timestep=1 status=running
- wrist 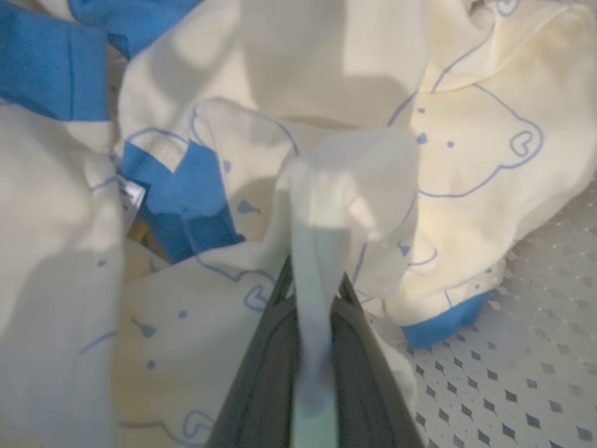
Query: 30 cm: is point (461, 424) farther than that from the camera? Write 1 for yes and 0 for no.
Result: 0
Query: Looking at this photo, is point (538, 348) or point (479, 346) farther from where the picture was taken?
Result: Point (479, 346).
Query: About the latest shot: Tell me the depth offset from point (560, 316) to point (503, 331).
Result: 2.6 cm.
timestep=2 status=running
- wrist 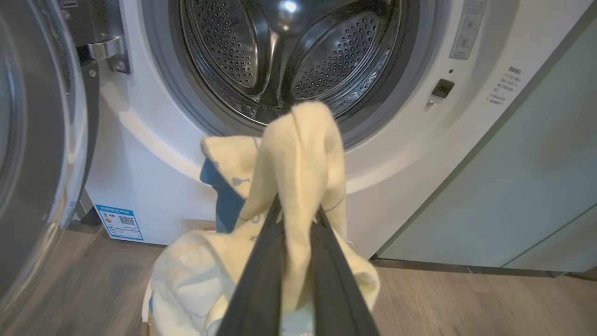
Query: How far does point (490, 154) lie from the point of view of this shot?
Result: 34.9 cm.
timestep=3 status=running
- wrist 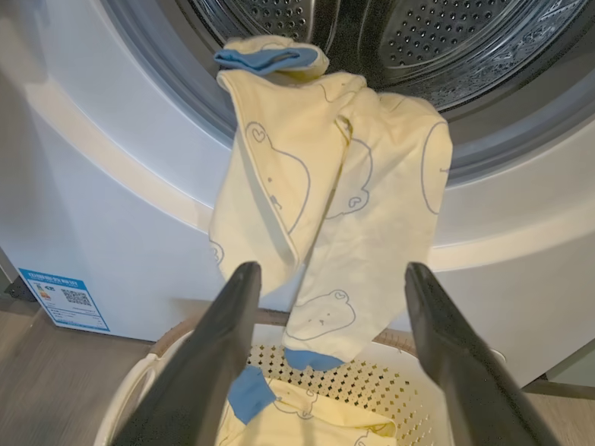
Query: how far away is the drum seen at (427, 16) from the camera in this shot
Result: 50.4 cm.
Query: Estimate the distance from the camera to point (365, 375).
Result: 40.6 cm.
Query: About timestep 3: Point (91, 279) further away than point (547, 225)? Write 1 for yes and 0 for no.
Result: 1
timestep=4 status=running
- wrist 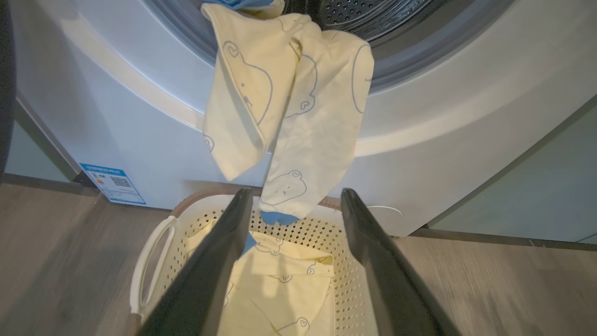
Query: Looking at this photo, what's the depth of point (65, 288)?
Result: 35.0 cm.
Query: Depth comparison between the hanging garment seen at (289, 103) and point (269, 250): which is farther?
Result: Point (269, 250).
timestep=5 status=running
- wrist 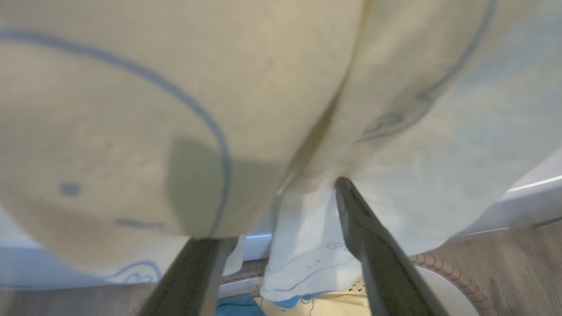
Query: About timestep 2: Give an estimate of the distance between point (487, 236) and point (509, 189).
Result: 17.8 cm.
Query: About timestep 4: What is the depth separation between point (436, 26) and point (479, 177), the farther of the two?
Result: 11.3 cm.
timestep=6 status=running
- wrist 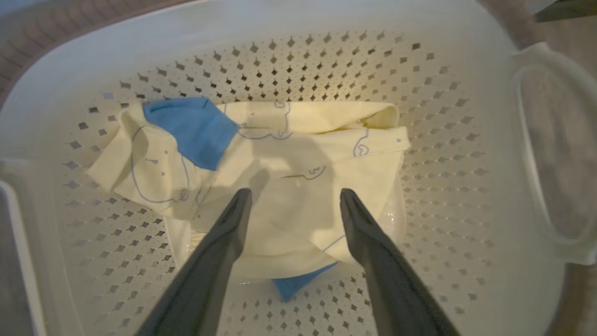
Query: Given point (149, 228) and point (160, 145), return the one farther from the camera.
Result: Point (149, 228).
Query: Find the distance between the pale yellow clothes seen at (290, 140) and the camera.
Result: 20.7 cm.
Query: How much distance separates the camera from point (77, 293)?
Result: 15.5 cm.
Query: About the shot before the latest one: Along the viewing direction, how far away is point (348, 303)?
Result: 26.3 cm.
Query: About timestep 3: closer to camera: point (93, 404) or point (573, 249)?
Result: Point (573, 249).
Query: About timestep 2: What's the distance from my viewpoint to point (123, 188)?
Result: 37.7 cm.
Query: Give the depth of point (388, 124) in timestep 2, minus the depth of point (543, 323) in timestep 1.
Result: 19.8 cm.
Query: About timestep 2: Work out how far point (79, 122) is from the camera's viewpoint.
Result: 14.3 cm.
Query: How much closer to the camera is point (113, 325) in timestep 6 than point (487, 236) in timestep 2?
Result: 35.5 cm.
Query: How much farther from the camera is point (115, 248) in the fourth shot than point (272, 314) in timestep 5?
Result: 14.5 cm.
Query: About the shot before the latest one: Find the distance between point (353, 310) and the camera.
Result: 26.0 cm.
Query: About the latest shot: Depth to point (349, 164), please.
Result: 21.0 cm.
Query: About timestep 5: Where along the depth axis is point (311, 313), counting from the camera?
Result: 26.0 cm.
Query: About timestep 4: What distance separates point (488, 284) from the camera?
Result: 48.5 cm.
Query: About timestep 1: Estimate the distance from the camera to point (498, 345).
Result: 15.1 cm.
